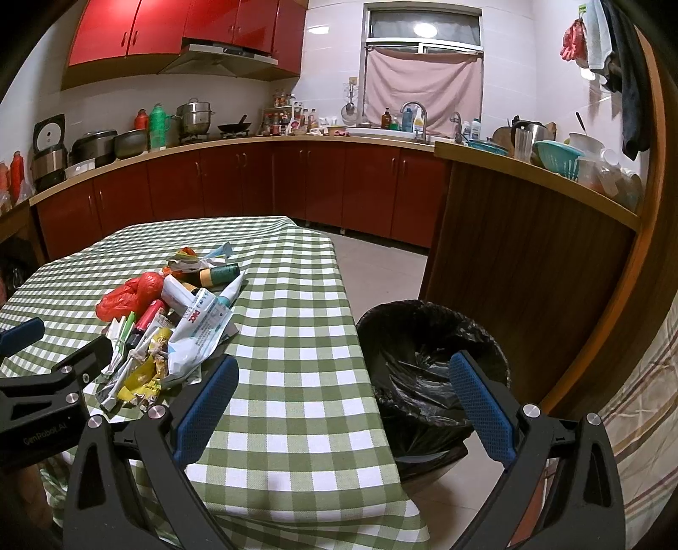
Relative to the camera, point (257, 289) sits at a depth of 30 centimeters.
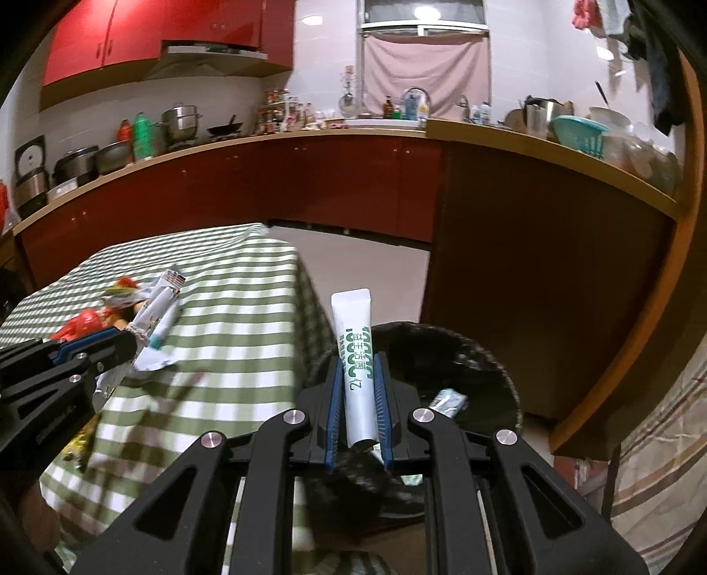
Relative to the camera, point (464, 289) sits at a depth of 58 centimeters.
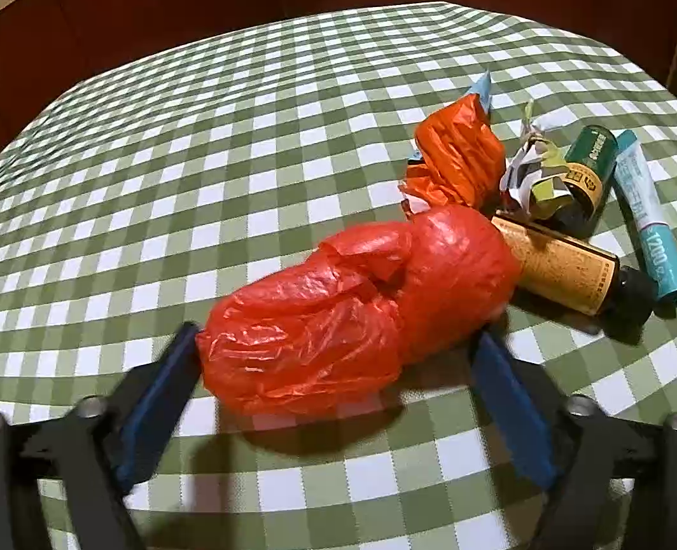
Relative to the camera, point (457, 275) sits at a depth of 10 centimeters.
